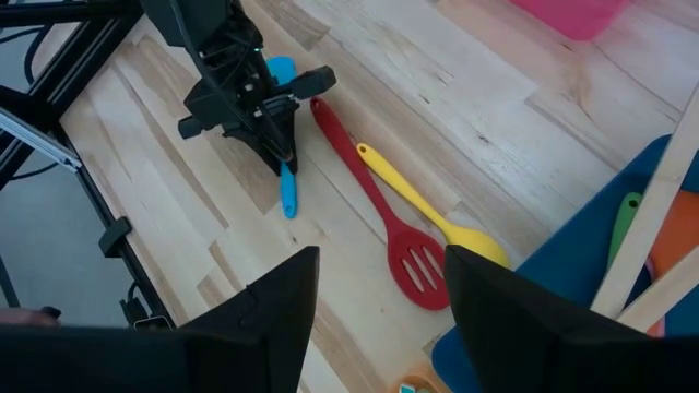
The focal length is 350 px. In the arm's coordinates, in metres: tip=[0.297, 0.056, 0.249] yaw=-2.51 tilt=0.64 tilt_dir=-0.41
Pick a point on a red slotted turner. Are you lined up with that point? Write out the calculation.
Red slotted turner: pixel (418, 277)
Spot straight below the gripper: (452, 261)
Gap right in the picture ≈ -0.032 m
Gap up in the picture ≈ -0.017 m
Picture right, in the arm's axes = (cos(yaw), sin(yaw)) = (cos(-2.51), sin(-2.51)) = (-0.807, -0.590)
Picture up, in the arm's axes = (-sin(yaw), cos(yaw)) = (0.590, -0.807)
Move = gap right × picture right + gap up × picture up = -0.032 × (-0.807, -0.590) + (-0.017) × (0.590, -0.807) = (0.016, 0.033) m
Goal = tip + move = (0.297, 0.056) + (0.016, 0.033) = (0.313, 0.089) m
Distance to move = √(0.016² + 0.033²) = 0.037 m
Lined up (within 0.02 m)? 0.037 ≥ 0.02, so no
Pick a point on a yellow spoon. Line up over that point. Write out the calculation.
Yellow spoon: pixel (457, 236)
Spot straight below the gripper: (452, 261)
Gap right in the picture ≈ 0.006 m
Gap up in the picture ≈ 0.024 m
Picture right, in the arm's axes = (cos(yaw), sin(yaw)) = (cos(-2.51), sin(-2.51)) = (-0.807, -0.590)
Picture up, in the arm's axes = (-sin(yaw), cos(yaw)) = (0.590, -0.807)
Move = gap right × picture right + gap up × picture up = 0.006 × (-0.807, -0.590) + 0.024 × (0.590, -0.807) = (0.009, -0.023) m
Goal = tip + move = (0.297, 0.056) + (0.009, -0.023) = (0.306, 0.033) m
Distance to move = √(0.009² + (-0.023)²) = 0.025 m
Lined up before the move (within 0.02 m)? 0.025 ≥ 0.02, so no
